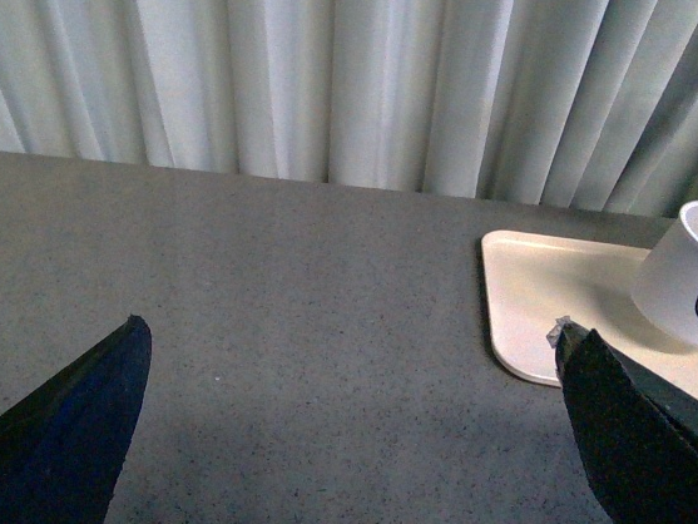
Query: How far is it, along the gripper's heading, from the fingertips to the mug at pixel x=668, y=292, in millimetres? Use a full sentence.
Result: Moving straight along its axis, the tool tip reaches the level of the mug at pixel x=668, y=292 after 238 millimetres.
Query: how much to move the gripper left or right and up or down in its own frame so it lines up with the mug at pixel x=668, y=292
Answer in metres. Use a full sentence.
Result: The alignment correction needed for the mug at pixel x=668, y=292 in gripper coordinates is 0.281 metres to the right and 0.170 metres down.
